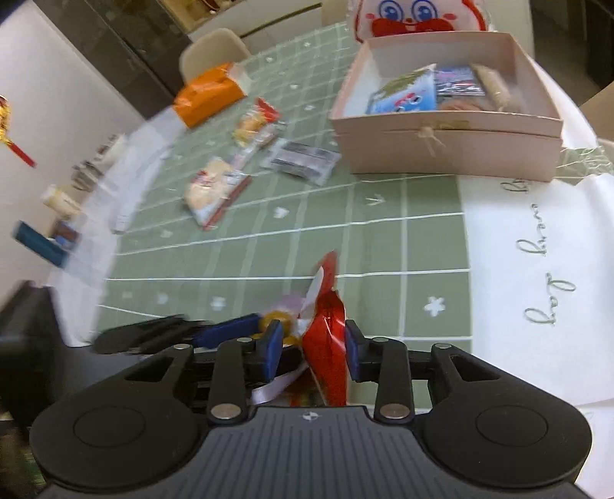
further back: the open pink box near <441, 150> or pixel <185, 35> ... pixel <185, 35>
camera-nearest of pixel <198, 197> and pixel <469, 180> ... pixel <469, 180>
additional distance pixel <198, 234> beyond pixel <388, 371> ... 0.266 m
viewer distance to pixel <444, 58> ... 0.272 m
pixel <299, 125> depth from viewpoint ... 0.364 m
